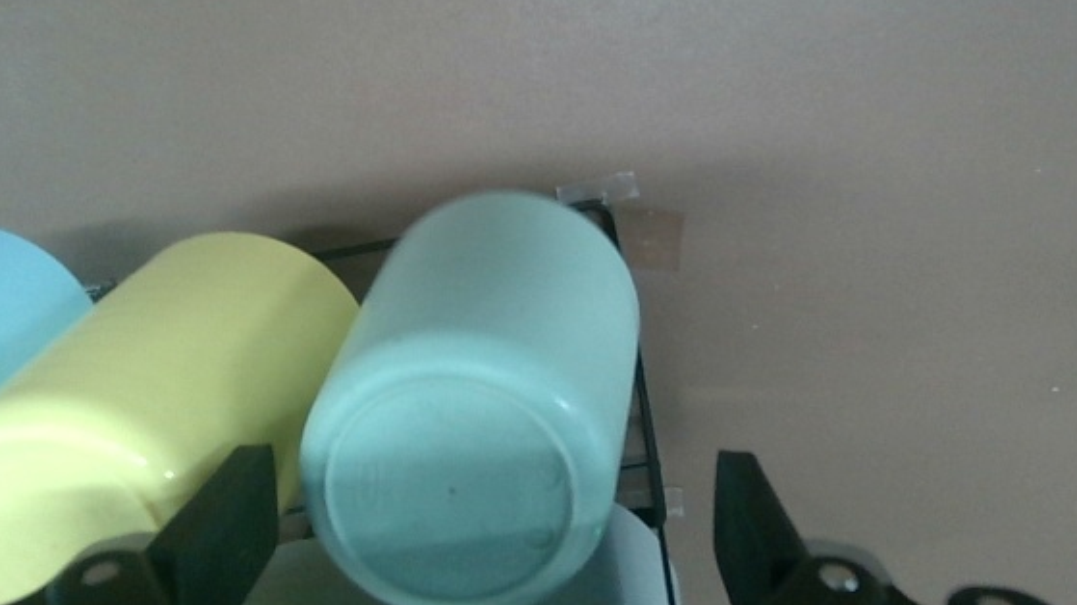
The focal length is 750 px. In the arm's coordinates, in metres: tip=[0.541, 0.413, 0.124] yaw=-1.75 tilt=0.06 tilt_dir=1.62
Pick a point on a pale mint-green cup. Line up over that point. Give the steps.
Pale mint-green cup: pixel (480, 388)
Where the gripper would land: (502, 467)
Offset right in the image ≈ -0.002 m
Offset up in the image ≈ 0.026 m
Image right, in the arm's axes = (cos(yaw), sin(yaw)) = (cos(-1.75), sin(-1.75)) = (-0.178, -0.984)
Image up, in the arm's axes = (-sin(yaw), cos(yaw)) = (0.984, -0.178)
Move = offset right × image right + offset up × image up = -0.002 × (-0.178, -0.984) + 0.026 × (0.984, -0.178) = (0.026, -0.003) m
Goal = tip + move = (0.541, 0.413) + (0.026, -0.003) = (0.567, 0.410) m
Distance to move = √(0.026² + (-0.003)²) = 0.026 m
Lined up already (within 0.02 m)? 0.026 ≥ 0.02, so no
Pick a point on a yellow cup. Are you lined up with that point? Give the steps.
Yellow cup: pixel (145, 395)
Where the gripper would land: (502, 467)
Offset right in the image ≈ -0.068 m
Offset up in the image ≈ 0.023 m
Image right, in the arm's axes = (cos(yaw), sin(yaw)) = (cos(-1.75), sin(-1.75)) = (-0.178, -0.984)
Image up, in the arm's axes = (-sin(yaw), cos(yaw)) = (0.984, -0.178)
Move = offset right × image right + offset up × image up = -0.068 × (-0.178, -0.984) + 0.023 × (0.984, -0.178) = (0.035, 0.063) m
Goal = tip + move = (0.541, 0.413) + (0.035, 0.063) = (0.576, 0.476) m
Distance to move = √(0.035² + 0.063²) = 0.072 m
Lined up (within 0.02 m)? 0.072 ≥ 0.02, so no
